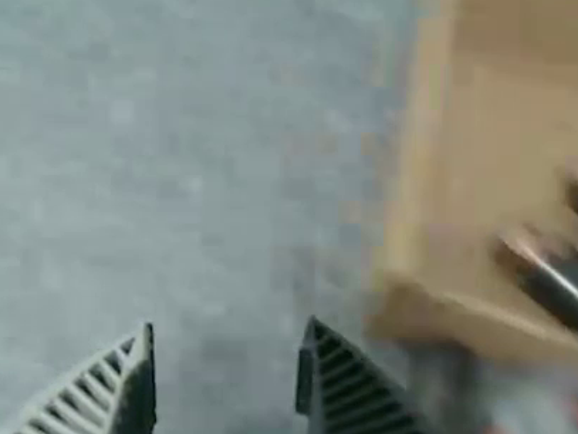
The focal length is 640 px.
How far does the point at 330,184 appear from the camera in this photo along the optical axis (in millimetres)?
214

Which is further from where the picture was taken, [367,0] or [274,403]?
[367,0]

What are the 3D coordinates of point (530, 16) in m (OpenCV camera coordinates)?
(0.086, -0.072, 0.246)

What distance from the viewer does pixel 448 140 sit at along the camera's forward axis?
0.230 meters

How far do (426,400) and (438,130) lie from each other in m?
0.098

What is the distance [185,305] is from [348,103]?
9.4 centimetres

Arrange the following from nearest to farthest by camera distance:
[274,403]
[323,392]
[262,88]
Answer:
[323,392]
[274,403]
[262,88]

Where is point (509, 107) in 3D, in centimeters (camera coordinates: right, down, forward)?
(7.8, -3.9, 24.0)

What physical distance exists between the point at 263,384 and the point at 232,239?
4.6 cm

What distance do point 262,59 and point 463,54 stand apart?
0.250 feet

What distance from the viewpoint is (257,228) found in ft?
0.666

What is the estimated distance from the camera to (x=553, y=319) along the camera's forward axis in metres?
0.201

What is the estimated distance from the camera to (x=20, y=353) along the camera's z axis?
17.5 centimetres

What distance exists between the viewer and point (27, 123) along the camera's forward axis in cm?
21.3

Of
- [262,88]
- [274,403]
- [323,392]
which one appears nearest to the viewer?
[323,392]

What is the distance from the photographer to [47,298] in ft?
0.604

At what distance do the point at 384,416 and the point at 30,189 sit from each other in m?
0.146

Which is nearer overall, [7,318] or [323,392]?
[323,392]

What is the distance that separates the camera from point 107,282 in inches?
7.43

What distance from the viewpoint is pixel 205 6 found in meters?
0.245

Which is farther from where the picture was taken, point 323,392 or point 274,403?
point 274,403

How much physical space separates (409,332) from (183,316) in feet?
0.213

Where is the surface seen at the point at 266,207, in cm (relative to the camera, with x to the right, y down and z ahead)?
(-0.7, -0.3, 20.7)
